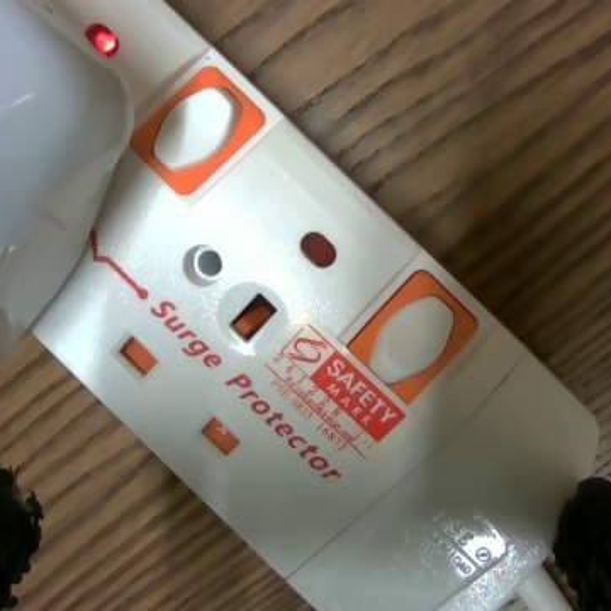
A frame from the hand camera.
So how far away from us is the socket at column 448, row 459 in this picture?
Answer: 0.099 m
How much should the claw move across and up or down to aim at the socket at column 448, row 459?
Answer: Right by 0.026 m; up by 0.004 m
